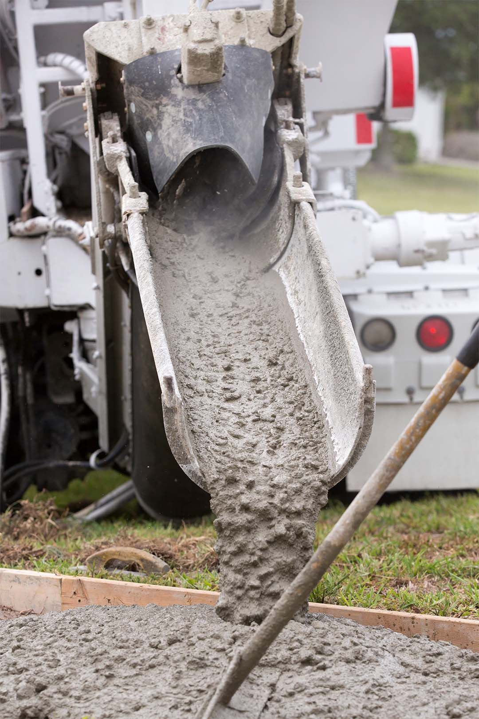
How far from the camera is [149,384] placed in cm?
647

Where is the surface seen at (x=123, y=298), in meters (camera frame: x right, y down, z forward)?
(-0.44, -0.23, 6.93)

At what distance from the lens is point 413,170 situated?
167 feet

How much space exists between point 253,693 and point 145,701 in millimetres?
257

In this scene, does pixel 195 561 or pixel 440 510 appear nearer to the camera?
pixel 195 561

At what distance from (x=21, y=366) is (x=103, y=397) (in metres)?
1.54

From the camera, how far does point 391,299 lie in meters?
8.51

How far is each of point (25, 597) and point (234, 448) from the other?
976 mm

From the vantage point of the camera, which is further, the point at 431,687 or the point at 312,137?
the point at 312,137

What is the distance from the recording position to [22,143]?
8.46 meters

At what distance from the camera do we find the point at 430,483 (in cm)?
852

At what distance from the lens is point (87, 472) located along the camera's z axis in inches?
376

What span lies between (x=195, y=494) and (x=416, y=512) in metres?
1.68

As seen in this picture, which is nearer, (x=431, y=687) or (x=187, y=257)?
(x=431, y=687)

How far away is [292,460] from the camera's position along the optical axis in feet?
15.9

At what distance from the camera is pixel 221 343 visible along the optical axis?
552cm

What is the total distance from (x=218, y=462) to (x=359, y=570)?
149 cm

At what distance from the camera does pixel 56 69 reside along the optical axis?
738 centimetres

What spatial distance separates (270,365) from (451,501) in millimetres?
3573

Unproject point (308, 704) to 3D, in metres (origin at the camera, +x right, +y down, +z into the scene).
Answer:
(0.16, 0.78, 4.09)

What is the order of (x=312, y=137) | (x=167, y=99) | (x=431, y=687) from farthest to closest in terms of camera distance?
(x=312, y=137)
(x=167, y=99)
(x=431, y=687)

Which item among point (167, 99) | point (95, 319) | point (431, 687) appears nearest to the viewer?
point (431, 687)

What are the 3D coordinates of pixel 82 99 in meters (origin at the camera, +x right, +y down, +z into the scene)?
(-0.68, -1.13, 7.83)
